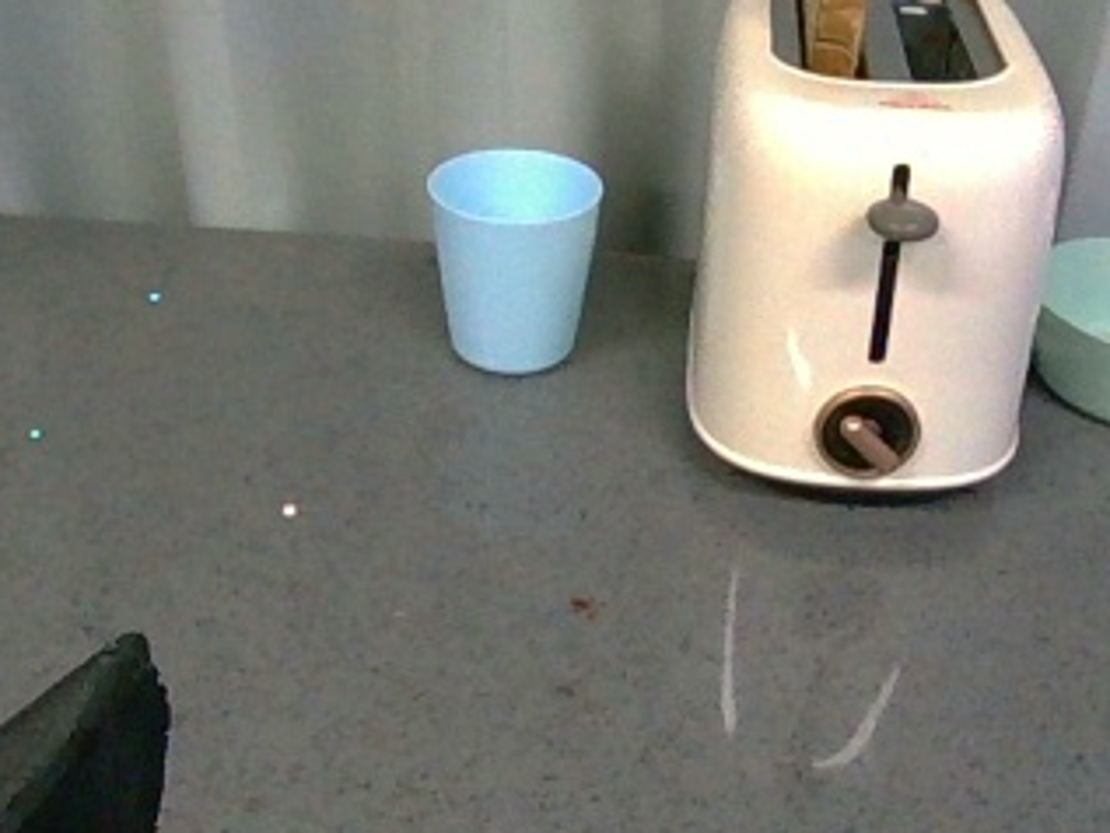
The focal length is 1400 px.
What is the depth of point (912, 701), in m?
0.47
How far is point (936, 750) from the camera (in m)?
0.45
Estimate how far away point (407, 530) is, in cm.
54.6
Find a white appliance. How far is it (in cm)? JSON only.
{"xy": [877, 208], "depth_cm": 47.1}
